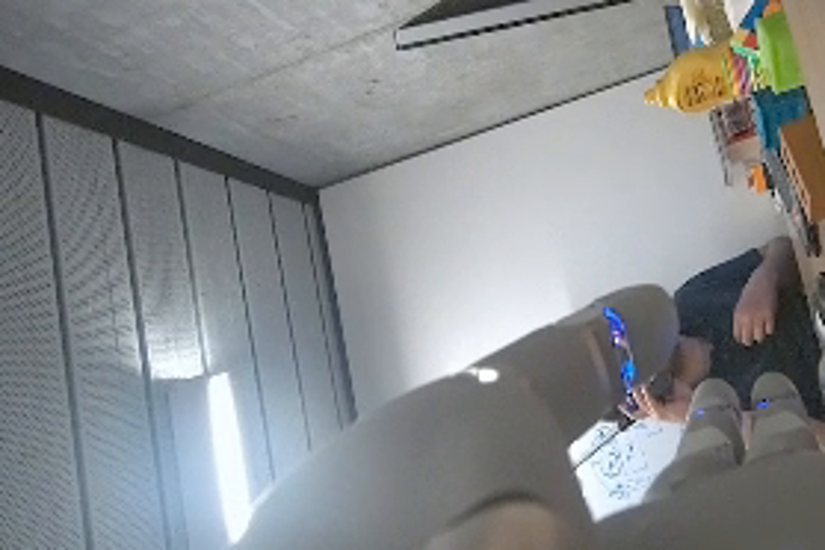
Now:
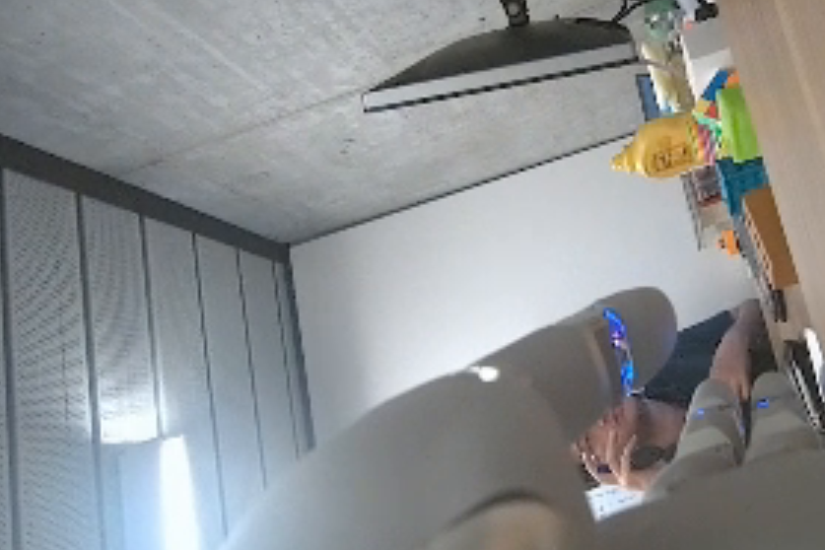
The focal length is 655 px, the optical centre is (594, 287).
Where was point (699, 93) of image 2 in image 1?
[736, 22]
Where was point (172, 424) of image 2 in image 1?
[217, 362]
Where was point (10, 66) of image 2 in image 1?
[43, 10]
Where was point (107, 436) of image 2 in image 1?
[157, 375]
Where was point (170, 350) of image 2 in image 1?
[210, 291]
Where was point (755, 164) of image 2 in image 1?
[796, 93]
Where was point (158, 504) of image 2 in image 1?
[208, 436]
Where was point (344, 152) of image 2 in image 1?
[369, 93]
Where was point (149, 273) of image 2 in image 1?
[186, 219]
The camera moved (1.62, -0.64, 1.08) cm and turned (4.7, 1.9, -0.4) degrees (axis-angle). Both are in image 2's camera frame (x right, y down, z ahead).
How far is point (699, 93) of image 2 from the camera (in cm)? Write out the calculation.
Same point in image 1: (736, 22)
Lens distortion: small, but non-square pixels can throw off triangulation
Depth ≈ 75.4 cm
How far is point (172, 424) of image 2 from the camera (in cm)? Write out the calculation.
Same point in image 1: (217, 362)
Lens distortion: small, but non-square pixels can throw off triangulation
Depth ≈ 182.7 cm
